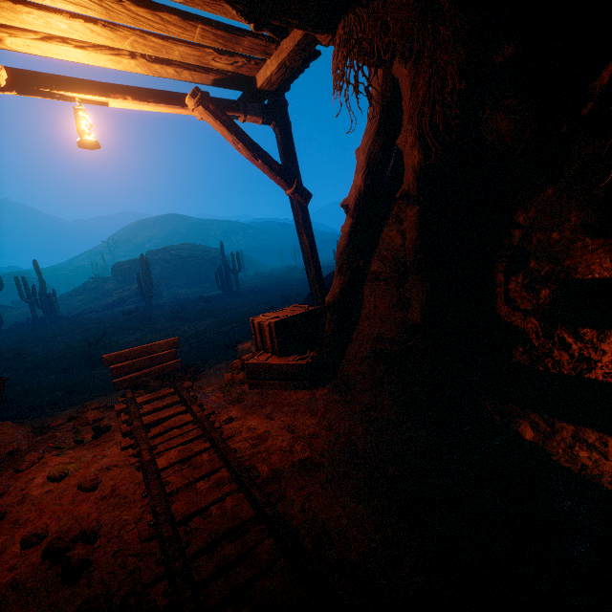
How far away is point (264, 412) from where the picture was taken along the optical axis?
4.23 m

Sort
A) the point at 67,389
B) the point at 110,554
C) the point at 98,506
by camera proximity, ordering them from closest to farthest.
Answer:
1. the point at 110,554
2. the point at 98,506
3. the point at 67,389

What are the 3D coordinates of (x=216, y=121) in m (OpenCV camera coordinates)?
(-1.22, -2.50, 4.16)

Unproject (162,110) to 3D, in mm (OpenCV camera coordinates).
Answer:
(-1911, -2596, 4062)

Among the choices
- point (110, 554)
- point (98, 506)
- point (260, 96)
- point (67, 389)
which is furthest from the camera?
point (67, 389)

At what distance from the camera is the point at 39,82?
331 centimetres

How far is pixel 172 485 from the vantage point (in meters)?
3.02

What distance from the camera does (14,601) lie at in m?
2.10

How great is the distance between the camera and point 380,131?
3.40m

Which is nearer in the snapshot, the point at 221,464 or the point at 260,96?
the point at 221,464

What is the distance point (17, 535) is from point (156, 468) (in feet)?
3.60

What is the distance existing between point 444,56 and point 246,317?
11.5 metres

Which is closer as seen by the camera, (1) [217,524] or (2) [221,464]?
(1) [217,524]

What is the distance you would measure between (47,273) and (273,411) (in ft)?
245

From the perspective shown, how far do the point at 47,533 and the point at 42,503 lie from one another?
20.0 inches

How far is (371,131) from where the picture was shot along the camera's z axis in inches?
136

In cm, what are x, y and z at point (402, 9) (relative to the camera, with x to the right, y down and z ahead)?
(66, -202, 209)

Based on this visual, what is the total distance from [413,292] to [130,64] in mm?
4172

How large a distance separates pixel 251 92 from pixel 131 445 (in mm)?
4977

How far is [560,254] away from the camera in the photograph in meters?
2.58

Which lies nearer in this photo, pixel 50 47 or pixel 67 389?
pixel 50 47

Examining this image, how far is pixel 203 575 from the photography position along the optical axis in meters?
2.14

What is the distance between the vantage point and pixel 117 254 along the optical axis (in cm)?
7775
